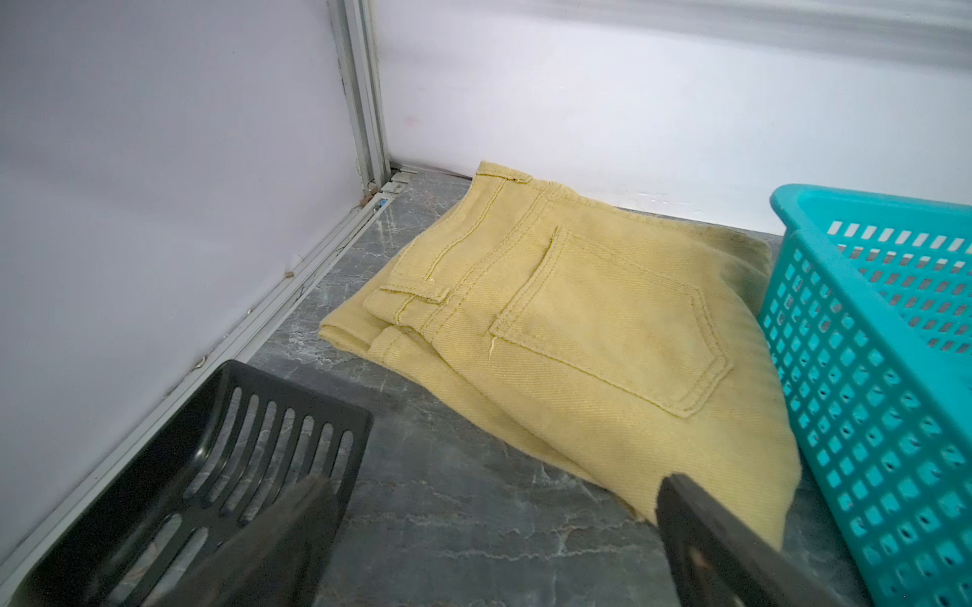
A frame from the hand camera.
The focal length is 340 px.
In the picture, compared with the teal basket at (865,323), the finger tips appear lower.
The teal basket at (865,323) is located 6.7 inches from the end effector's fingertips.
